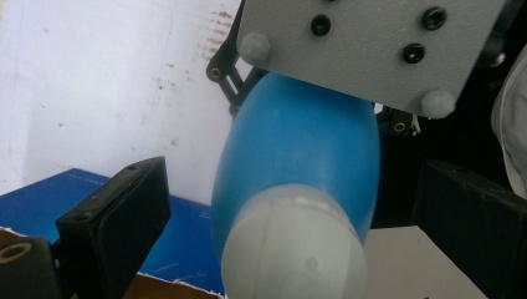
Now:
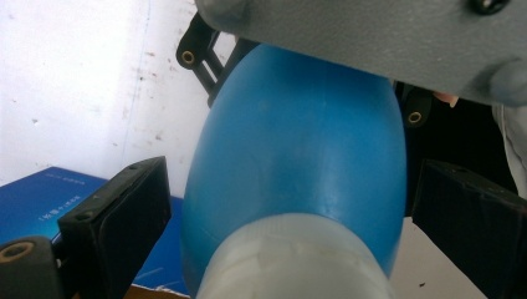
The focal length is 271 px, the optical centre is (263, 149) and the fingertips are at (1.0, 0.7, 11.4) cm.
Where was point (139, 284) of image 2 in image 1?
[158, 277]
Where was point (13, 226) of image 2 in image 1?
[37, 225]
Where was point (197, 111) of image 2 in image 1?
[211, 119]
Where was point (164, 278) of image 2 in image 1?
[180, 272]
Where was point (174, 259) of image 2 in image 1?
[189, 254]
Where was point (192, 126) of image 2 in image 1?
[205, 133]
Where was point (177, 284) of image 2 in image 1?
[191, 278]
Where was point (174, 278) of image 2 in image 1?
[189, 273]
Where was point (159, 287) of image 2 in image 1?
[176, 280]
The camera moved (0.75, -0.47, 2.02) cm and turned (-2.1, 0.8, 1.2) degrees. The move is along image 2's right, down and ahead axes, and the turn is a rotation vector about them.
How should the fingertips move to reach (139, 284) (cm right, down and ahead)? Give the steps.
In image 1: (158, 277)
Lens distortion: small
Without the rotation = (158, 277) rotated by (2.1, -0.8, -1.2) degrees = (158, 268)
Shift in x = 158 - 139 = 19 px
Pixels from centre = 158 - 263 = -105 px
Depth = (focal length * move right - pixels from centre * move ahead) / shift = (271 * 0.75 - (-105) * 2.02) / 19 = (203.25 - (-212.1)) / 19 = 415.35 / 19 = 21.9 cm
Right of the camera: about -10.1 cm
Down from the camera: about 11.1 cm
Offset = (right, down, depth) - fingertips = (-10.1, 11.1, 21.9) - (1.0, 0.7, 11.4) = (-11.1, 10.4, 10.5) cm
Between the fingers? no
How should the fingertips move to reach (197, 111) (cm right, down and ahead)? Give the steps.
In image 1: (211, 119)
Lens distortion: small
Without the rotation = (211, 119) rotated by (2.1, -0.8, -1.2) degrees = (206, 110)
Shift in x = 206 - 197 = 9 px, too small to triangulate
Estimated depth: about 34.7 cm
Right of the camera: about -8.6 cm
Down from the camera: about -4.9 cm
Offset = (right, down, depth) - fingertips = (-8.6, -4.9, 34.7) - (1.0, 0.7, 11.4) = (-9.6, -5.6, 23.3) cm
Between the fingers? no
